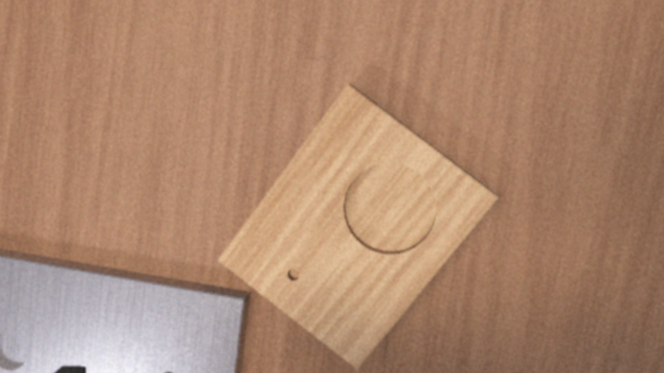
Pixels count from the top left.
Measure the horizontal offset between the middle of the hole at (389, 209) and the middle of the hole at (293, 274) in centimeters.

4.0

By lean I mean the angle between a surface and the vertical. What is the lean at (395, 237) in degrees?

90

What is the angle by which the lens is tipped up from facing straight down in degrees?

10

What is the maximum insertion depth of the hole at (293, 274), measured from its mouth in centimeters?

0.5

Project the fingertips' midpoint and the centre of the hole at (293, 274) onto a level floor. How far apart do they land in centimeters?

2.5

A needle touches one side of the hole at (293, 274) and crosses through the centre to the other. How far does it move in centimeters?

0.4

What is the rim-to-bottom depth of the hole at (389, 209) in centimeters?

0.6

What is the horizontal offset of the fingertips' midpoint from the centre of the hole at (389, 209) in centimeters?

1.7

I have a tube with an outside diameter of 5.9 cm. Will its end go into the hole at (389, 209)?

No.

